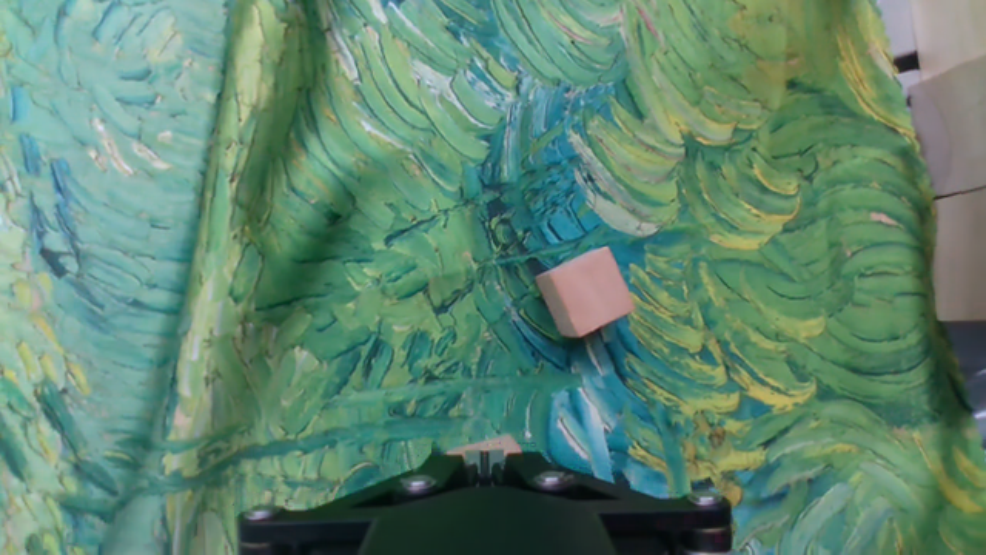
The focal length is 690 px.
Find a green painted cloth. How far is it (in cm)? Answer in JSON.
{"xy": [310, 171], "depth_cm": 30.5}
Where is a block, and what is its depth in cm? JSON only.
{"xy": [583, 287], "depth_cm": 29.8}
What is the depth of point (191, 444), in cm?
27.8
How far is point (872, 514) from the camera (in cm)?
33.8
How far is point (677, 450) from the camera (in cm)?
32.8
